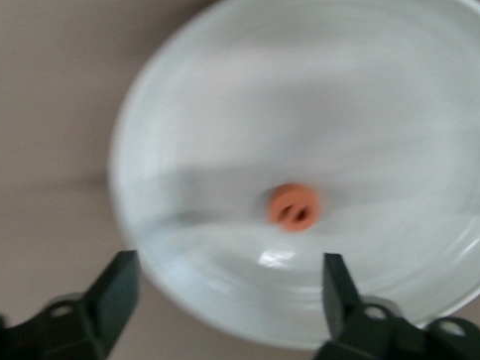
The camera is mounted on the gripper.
[request] Is the beige plate at (x=335, y=66) right of the gripper or left of it?
[reply] right
[request] How far does the beige plate at (x=335, y=66) lie from the point of view of this shot (metres)? Leave out the unit.
[reply] 0.174
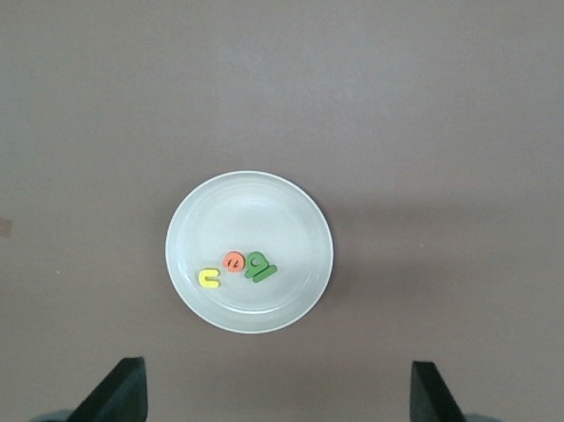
[request] Is the beige plate at (x=245, y=211) right of the gripper or left of it?
[reply] left
[request] How far does the beige plate at (x=245, y=211) lie from the point of view of this shot (metres)? Leave out the unit.
[reply] 0.547
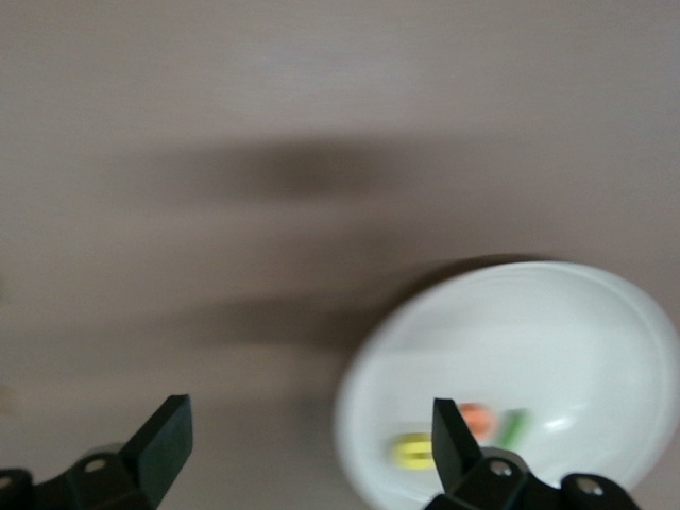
[request] Is the beige plate at (x=553, y=319) right of the gripper or left of it?
[reply] right
[request] How far does the beige plate at (x=553, y=319) lie from the point of view of this shot (metres)? Leave out the unit.
[reply] 0.246
